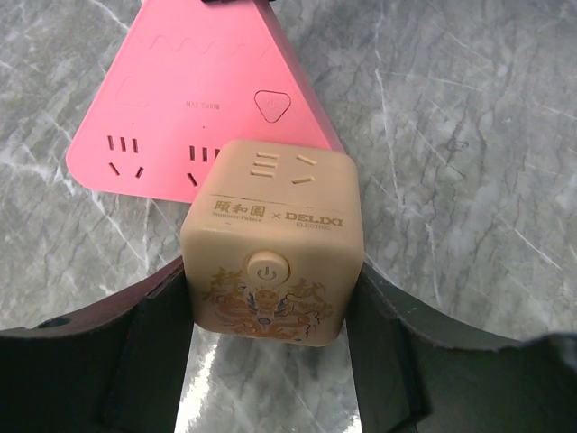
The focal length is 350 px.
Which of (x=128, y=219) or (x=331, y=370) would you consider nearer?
(x=331, y=370)

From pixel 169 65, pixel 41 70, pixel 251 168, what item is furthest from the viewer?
pixel 41 70

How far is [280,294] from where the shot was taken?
4.48 inches

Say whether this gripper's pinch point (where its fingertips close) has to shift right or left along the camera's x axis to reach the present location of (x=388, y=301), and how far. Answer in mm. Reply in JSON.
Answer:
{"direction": "right", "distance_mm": 33}

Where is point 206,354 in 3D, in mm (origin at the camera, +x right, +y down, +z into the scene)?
(-43, 72, 187)

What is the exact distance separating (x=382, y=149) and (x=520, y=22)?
138mm

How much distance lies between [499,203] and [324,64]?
13.9 centimetres

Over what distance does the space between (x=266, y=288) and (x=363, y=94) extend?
16.2cm

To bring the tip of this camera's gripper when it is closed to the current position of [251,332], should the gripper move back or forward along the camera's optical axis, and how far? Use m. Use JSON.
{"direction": "back", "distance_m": 0.021}

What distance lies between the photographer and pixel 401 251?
0.199 metres

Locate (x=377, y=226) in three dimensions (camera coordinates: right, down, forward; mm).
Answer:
(52, 5, 203)

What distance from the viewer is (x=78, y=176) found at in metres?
0.177

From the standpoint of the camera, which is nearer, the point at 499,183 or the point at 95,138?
the point at 95,138

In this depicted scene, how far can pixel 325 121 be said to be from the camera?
0.549 feet

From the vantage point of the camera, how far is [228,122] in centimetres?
15.3

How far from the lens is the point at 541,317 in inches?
7.39

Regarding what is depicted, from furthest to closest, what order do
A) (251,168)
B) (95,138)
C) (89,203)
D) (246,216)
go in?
(89,203) > (95,138) > (251,168) > (246,216)

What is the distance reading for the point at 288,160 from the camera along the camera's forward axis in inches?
5.13

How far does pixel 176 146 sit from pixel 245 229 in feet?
0.260

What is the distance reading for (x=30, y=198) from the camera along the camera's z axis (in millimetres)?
211

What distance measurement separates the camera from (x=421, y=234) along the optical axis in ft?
0.659

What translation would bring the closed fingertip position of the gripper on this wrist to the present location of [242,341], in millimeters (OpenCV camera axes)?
(-18, 48, 39)

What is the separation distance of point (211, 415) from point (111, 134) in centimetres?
14.7

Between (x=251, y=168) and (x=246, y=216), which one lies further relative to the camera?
(x=251, y=168)

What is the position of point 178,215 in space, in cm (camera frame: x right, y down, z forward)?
(-6.3, -0.2, 20.7)

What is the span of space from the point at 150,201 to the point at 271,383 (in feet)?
0.406

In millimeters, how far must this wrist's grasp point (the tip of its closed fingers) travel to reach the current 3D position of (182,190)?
60
